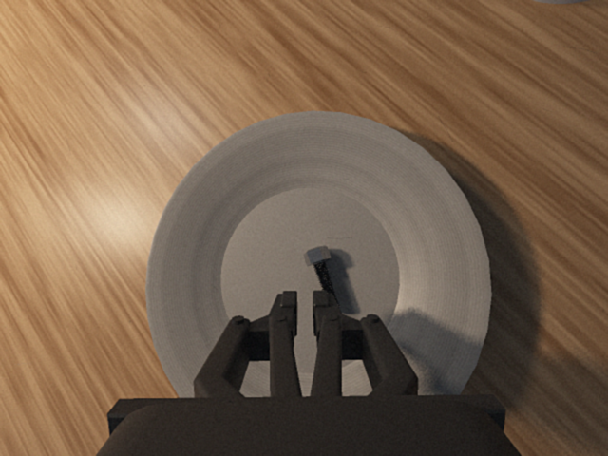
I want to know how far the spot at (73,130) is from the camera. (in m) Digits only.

0.256

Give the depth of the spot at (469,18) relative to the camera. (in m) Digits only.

0.197

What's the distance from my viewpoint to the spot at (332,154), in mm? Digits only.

192

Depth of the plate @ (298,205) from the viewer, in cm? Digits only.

20.0

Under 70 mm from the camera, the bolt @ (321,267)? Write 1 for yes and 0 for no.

0

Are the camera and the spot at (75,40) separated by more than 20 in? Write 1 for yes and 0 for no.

0

